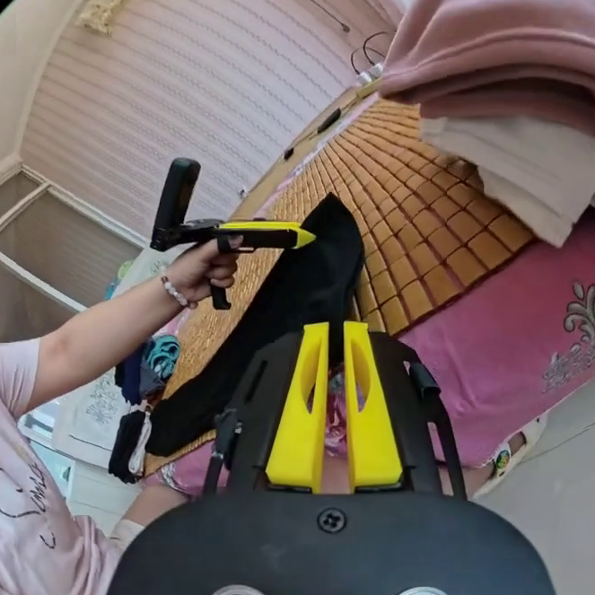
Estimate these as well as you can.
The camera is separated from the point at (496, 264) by 15.0 centimeters.
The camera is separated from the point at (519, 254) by 13.9 centimeters.
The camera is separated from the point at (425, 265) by 21.2 centimeters.
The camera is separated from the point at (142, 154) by 169.4 centimeters.
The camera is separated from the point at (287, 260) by 39.6 centimeters.
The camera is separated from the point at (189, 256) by 34.0 centimeters.
